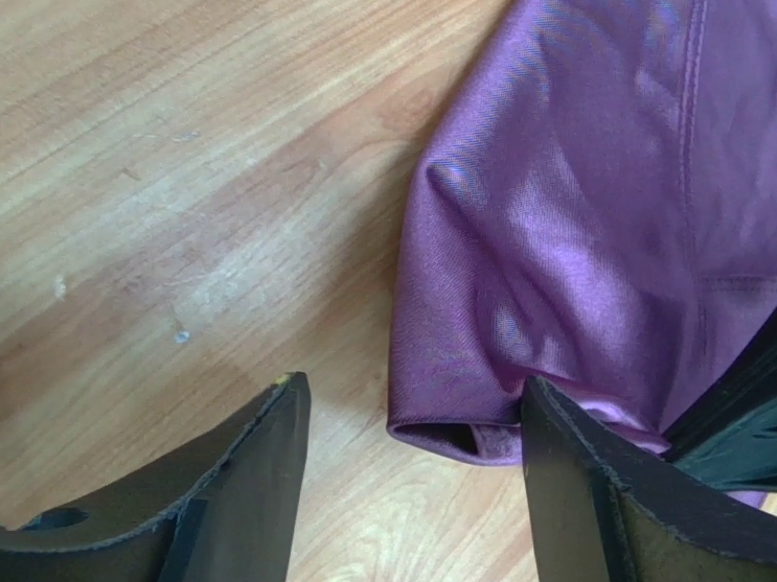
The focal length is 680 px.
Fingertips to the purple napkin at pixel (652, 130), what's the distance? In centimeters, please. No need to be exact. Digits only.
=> 14
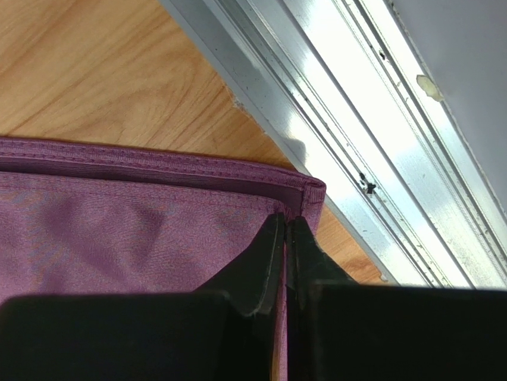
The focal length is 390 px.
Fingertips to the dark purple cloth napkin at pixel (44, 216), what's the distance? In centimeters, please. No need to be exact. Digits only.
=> 9
